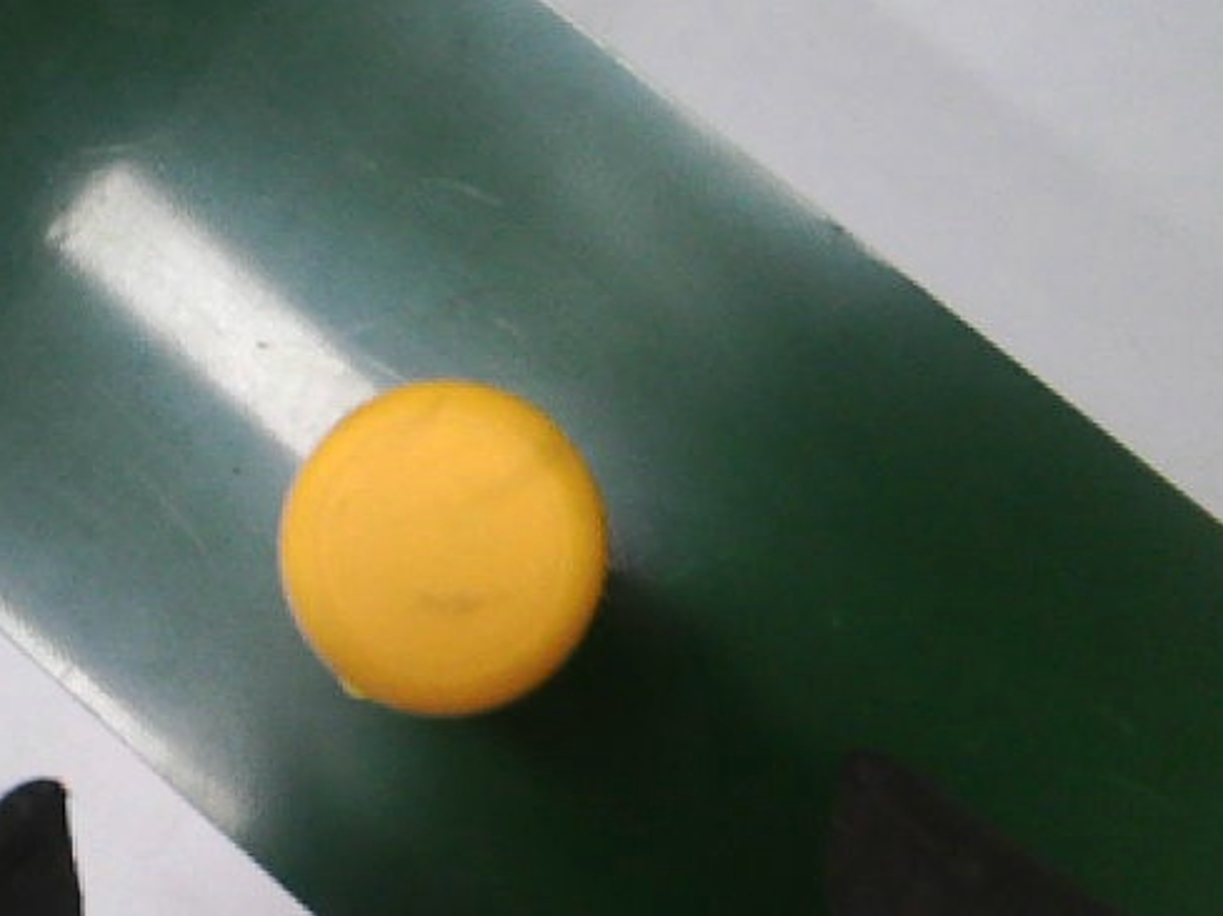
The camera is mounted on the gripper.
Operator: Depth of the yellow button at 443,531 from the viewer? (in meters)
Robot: 0.127 meters
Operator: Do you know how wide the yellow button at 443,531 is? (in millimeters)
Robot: 35 millimeters
